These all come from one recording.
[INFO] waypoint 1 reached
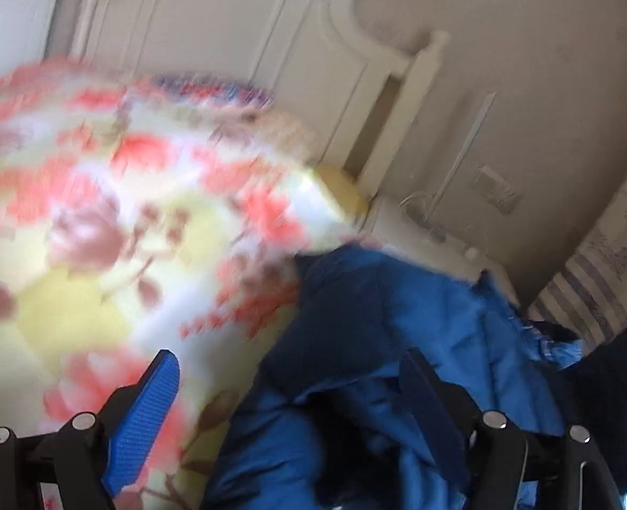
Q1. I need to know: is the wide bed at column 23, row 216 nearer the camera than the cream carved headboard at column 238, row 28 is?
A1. Yes

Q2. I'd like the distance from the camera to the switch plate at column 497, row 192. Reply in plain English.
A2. About 37.5 inches from the camera.

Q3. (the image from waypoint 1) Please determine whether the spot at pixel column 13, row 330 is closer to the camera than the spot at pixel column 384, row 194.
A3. Yes

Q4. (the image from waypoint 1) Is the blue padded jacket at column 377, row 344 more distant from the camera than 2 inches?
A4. Yes

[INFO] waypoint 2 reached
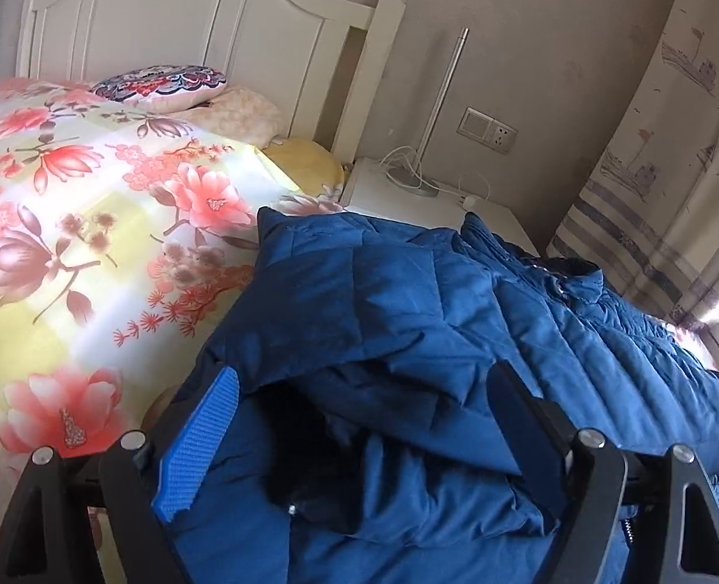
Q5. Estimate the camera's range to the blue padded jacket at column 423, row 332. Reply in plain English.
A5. 5.8 inches or so.

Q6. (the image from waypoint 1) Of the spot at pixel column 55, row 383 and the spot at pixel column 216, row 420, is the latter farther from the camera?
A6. Yes

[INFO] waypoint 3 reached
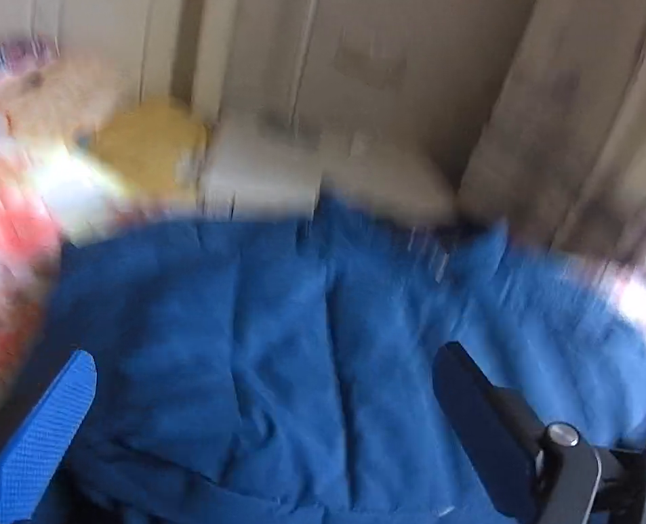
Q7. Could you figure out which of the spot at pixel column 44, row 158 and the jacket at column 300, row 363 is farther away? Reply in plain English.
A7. That's the spot at pixel column 44, row 158.

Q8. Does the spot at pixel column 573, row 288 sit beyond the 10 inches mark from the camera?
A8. Yes

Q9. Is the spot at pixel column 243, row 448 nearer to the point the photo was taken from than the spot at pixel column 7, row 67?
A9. Yes

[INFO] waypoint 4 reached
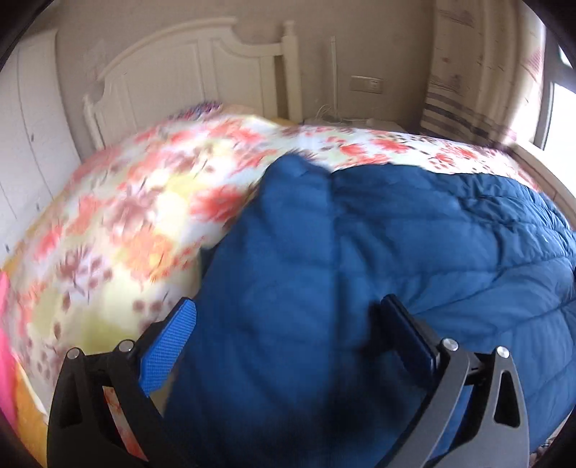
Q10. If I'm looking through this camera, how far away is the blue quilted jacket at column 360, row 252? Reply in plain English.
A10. I'd estimate 5.3 inches.

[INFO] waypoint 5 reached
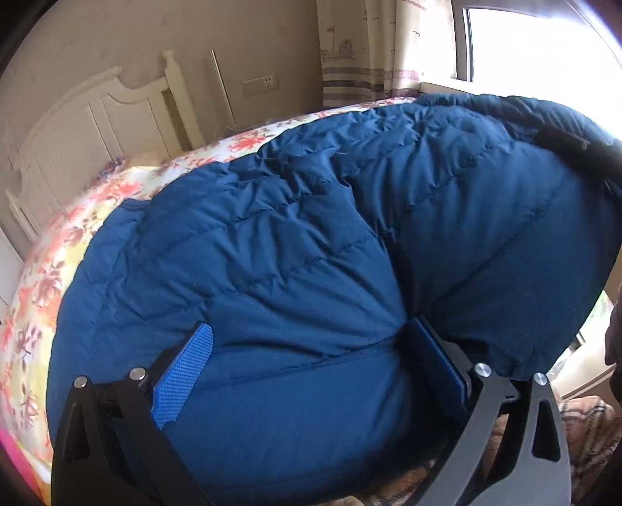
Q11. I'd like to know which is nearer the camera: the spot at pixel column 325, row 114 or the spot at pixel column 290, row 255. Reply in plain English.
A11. The spot at pixel column 290, row 255 sits closer.

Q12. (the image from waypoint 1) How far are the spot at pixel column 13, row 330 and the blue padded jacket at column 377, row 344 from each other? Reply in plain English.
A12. That's roughly 7.0 inches.

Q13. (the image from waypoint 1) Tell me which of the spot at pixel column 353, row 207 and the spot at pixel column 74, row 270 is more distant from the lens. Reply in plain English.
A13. The spot at pixel column 353, row 207 is the more distant one.

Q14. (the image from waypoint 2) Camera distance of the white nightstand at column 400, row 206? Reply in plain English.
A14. I'd say 31.7 inches.

